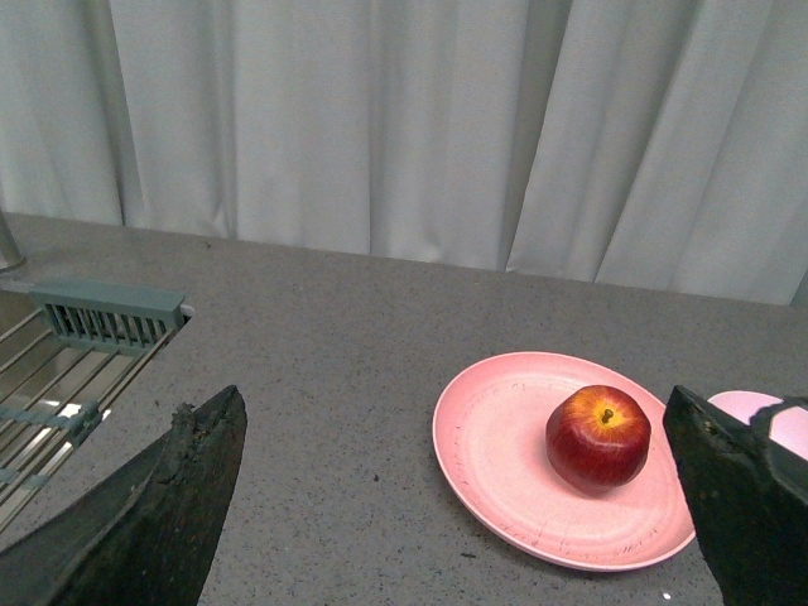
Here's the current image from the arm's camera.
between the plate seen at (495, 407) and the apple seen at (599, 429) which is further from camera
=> plate
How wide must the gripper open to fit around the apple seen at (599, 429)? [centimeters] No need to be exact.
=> 8
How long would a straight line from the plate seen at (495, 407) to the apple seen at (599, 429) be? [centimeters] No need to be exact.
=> 12
